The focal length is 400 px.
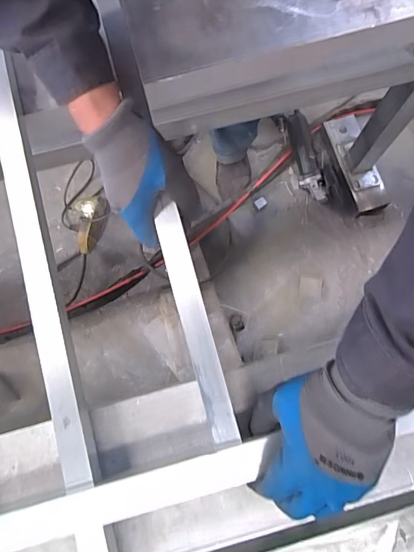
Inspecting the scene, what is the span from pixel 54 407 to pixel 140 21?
0.444 meters

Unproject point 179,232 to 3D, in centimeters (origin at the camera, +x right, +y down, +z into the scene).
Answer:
(-2.7, -4.3, 39.7)

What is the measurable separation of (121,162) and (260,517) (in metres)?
0.355

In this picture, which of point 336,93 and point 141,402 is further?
point 336,93

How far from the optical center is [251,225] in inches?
44.88

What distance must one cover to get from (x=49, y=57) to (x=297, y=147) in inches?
34.98

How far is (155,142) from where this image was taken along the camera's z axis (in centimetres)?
37.2

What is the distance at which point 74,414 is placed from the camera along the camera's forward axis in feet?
1.218

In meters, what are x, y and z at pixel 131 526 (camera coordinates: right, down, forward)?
(-0.071, 0.234, 0.382)

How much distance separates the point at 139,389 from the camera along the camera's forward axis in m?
1.066

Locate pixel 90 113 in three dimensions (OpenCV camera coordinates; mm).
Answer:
(-102, -143, 351)

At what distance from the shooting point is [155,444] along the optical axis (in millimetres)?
396

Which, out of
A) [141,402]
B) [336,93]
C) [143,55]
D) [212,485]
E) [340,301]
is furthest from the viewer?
[340,301]

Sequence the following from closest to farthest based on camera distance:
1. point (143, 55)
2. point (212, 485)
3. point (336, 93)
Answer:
1. point (212, 485)
2. point (143, 55)
3. point (336, 93)

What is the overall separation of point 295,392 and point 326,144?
98.2 centimetres

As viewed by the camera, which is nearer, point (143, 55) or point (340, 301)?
point (143, 55)

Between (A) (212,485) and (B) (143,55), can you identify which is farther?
(B) (143,55)

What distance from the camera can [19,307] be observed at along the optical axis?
110.3 centimetres

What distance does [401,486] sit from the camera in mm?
381

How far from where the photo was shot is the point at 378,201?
111.0cm

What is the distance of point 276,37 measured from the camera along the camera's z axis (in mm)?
486

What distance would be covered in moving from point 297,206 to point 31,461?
0.938 metres

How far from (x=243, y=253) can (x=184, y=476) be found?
80.6 cm
